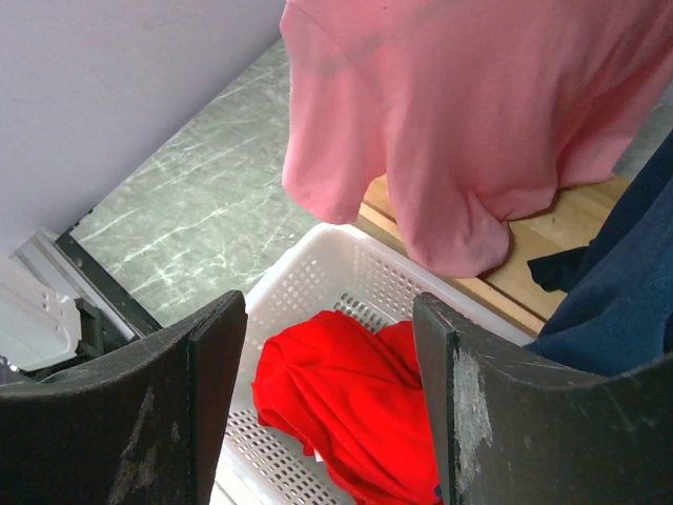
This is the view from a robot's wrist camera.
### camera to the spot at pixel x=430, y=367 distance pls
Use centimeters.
12.1 cm

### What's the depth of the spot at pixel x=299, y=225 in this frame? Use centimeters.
60.7 cm

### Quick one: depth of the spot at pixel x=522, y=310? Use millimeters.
458 mm

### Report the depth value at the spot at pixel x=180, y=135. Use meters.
0.724 m

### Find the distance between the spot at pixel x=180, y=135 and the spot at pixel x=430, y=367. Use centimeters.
72.0 cm

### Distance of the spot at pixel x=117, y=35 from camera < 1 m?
yes

